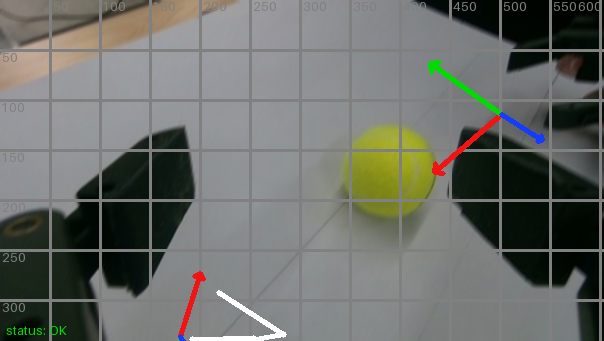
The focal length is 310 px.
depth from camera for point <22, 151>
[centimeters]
24.2
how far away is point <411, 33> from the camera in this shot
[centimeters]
42.4
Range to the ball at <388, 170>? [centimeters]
19.6
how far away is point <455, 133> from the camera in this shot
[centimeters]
31.0
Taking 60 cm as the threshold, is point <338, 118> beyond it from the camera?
no
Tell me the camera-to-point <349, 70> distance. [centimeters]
35.3
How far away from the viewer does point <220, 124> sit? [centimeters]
27.2
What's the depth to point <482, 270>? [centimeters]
22.0
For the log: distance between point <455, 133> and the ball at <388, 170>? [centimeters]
15.6
